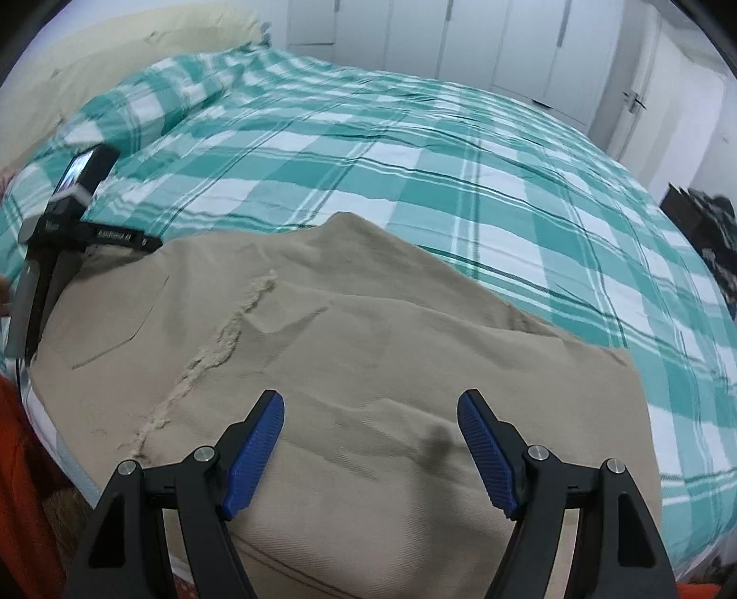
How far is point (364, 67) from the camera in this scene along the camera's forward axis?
163.0cm

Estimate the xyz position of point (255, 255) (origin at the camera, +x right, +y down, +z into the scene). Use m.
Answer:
(-0.092, -0.037, 0.224)

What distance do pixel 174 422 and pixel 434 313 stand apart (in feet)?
0.563

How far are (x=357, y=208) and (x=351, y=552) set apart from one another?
294mm

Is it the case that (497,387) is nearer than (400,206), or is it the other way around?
(497,387)

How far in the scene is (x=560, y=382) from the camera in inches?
6.00

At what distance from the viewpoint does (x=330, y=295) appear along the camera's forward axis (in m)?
0.193

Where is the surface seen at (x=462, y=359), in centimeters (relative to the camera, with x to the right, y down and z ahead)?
(5.6, 3.5, 16.6)

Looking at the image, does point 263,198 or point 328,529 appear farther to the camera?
point 263,198

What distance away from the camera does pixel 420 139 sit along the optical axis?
0.445 metres

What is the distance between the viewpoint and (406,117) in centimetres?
55.3

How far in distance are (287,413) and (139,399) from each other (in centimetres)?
9.6

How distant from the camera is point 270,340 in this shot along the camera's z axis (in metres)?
0.167

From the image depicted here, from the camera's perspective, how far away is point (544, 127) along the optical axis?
77.2cm

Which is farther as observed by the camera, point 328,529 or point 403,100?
point 403,100

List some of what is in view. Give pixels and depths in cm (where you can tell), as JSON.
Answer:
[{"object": "cream pillow", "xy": [128, 44]}, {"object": "frayed tear", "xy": [223, 333], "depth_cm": 17.0}]

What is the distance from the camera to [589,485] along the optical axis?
0.174 ft

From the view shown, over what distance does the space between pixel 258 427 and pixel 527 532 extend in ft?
0.274
